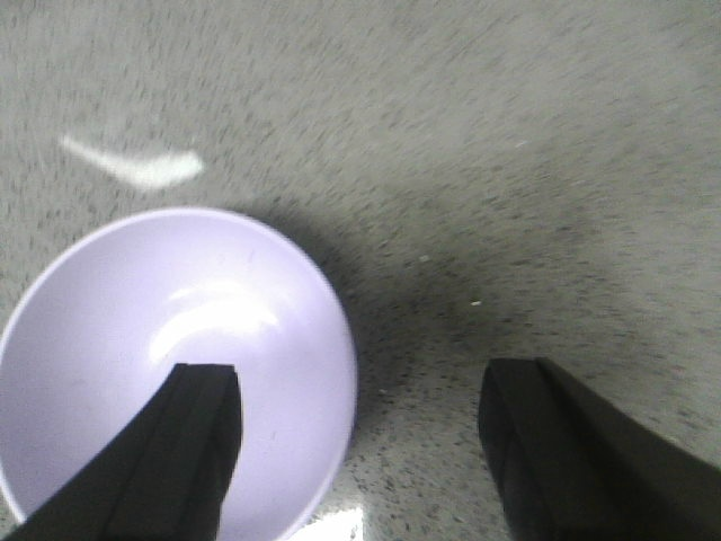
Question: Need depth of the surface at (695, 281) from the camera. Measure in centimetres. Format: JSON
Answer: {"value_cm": 25.7}

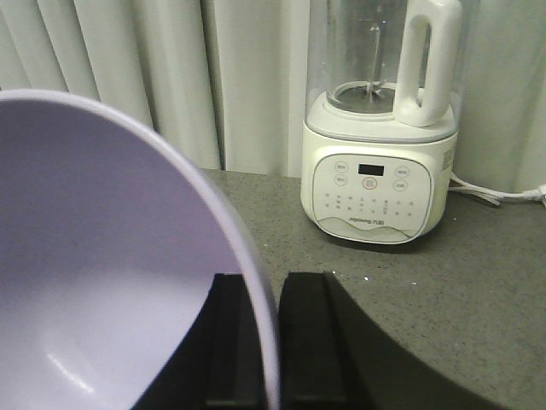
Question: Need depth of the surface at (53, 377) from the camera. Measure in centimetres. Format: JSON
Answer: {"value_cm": 16.2}

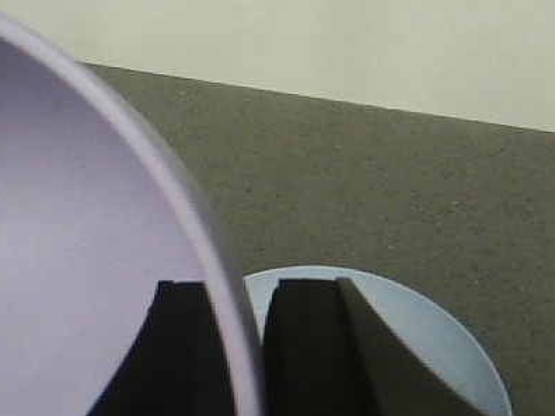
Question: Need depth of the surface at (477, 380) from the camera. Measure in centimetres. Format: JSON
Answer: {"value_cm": 43.5}

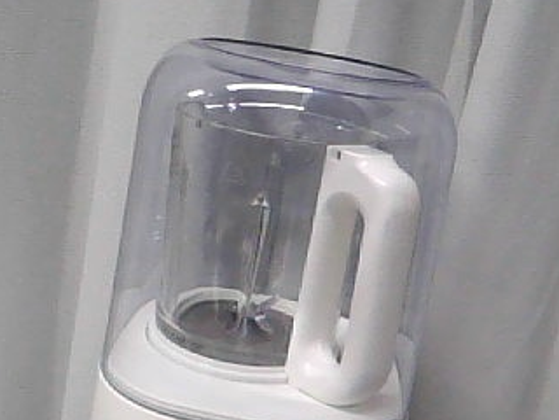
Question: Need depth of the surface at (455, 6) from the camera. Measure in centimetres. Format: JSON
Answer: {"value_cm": 64.4}

